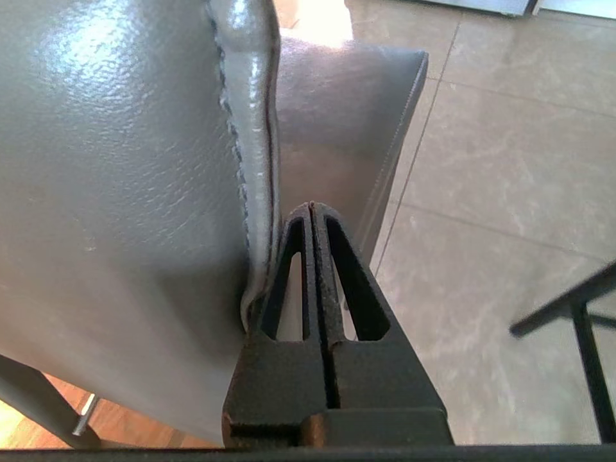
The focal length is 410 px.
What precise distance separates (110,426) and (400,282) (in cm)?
66.4

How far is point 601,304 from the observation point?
94.3cm

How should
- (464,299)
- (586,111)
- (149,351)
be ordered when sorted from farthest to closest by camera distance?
(586,111), (464,299), (149,351)

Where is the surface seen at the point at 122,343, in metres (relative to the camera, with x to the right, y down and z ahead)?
(-0.069, 0.042, 0.148)

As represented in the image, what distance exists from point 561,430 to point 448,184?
63.1 cm

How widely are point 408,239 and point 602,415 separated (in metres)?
0.518

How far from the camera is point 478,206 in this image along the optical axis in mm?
1114

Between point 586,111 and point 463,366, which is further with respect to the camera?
point 586,111

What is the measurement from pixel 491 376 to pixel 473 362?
38 millimetres

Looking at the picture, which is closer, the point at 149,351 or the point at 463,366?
the point at 149,351

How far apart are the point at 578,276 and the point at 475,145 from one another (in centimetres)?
47.4

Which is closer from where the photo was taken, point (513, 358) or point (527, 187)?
point (513, 358)

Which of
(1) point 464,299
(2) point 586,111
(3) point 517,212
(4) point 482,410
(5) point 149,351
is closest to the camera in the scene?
(5) point 149,351

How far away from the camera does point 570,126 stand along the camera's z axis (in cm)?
133.5

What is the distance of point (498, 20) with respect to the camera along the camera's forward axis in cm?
174.2

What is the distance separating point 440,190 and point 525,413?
57.8 cm

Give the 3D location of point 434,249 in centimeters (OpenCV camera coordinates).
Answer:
(30.1, 4.6, 102.1)

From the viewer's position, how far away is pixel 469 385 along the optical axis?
0.817 meters

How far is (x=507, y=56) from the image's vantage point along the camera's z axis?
1.580 metres

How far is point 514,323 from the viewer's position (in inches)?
35.68

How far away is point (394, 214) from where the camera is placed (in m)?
1.083

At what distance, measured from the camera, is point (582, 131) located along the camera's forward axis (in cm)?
132.2

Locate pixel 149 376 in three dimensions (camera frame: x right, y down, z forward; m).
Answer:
(-0.066, 0.061, 0.167)
